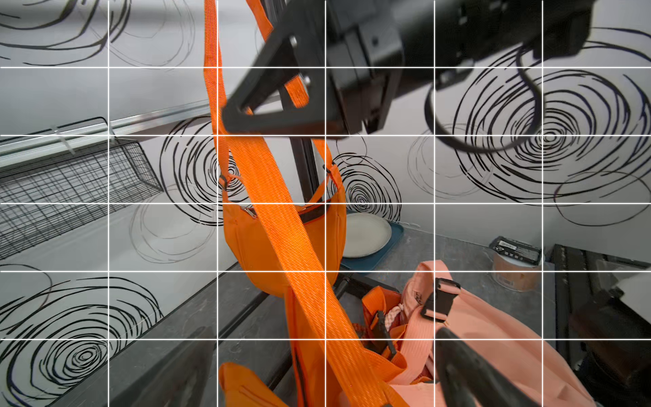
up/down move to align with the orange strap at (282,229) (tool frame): Up 0.6 centimeters
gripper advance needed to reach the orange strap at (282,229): 6.8 centimeters
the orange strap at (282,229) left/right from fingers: Left 2.8 centimeters
